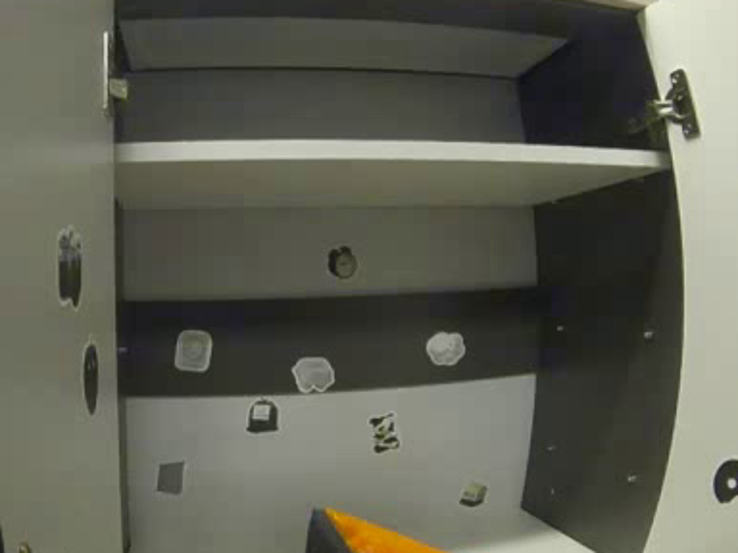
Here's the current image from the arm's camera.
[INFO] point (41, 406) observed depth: 18.1 centimeters
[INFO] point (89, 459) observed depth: 25.9 centimeters
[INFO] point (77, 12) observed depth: 24.1 centimeters
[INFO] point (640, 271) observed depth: 54.8 centimeters
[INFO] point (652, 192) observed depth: 52.1 centimeters
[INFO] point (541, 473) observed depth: 70.8 centimeters
